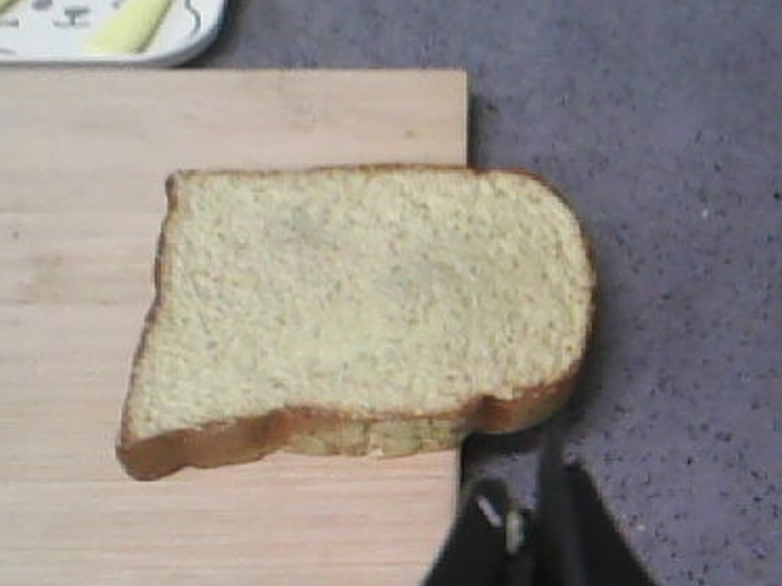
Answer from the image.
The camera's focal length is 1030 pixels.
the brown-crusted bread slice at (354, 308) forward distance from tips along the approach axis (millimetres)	202
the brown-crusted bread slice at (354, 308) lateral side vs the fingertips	left
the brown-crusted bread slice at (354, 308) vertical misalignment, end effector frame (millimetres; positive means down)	54
